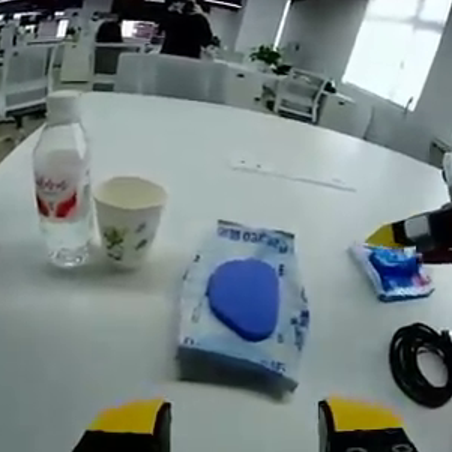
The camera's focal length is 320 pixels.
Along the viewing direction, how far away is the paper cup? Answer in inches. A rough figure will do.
approx. 11 inches
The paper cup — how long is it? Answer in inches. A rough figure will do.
approx. 4 inches
